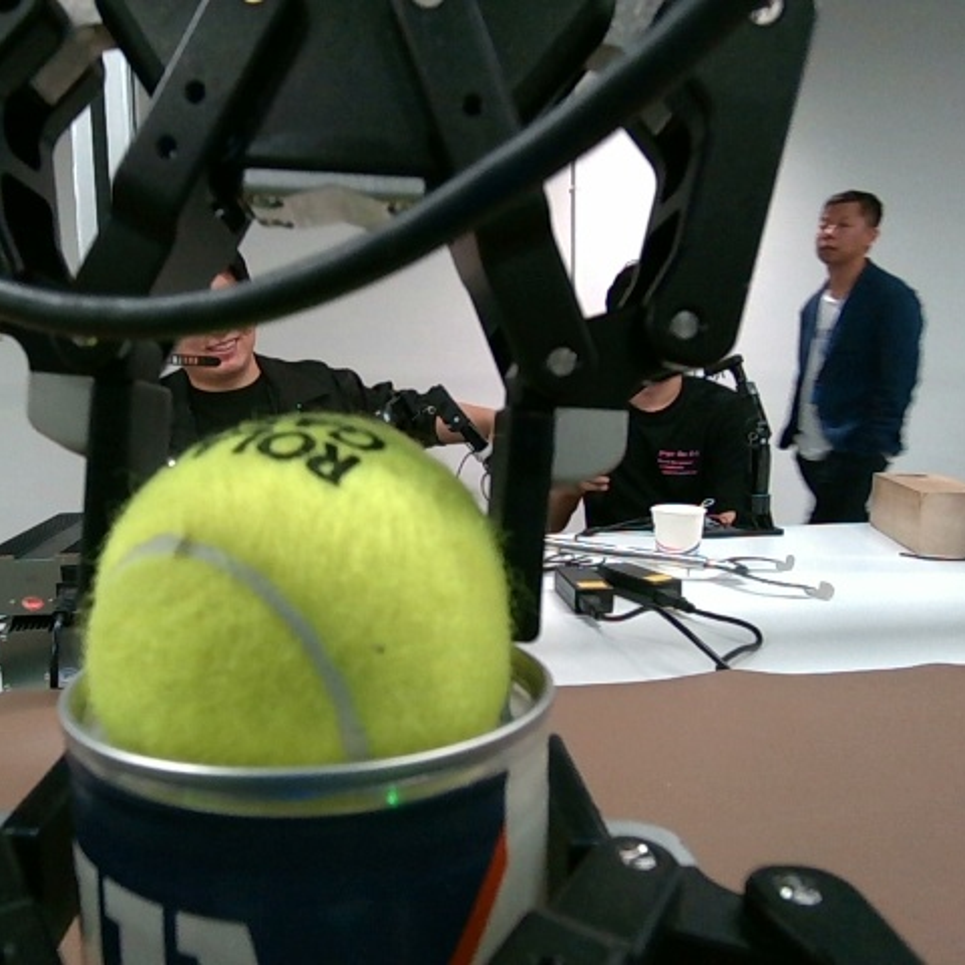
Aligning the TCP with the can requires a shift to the right.
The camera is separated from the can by 9.0 centimetres.
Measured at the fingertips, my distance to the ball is 9.0 centimetres.
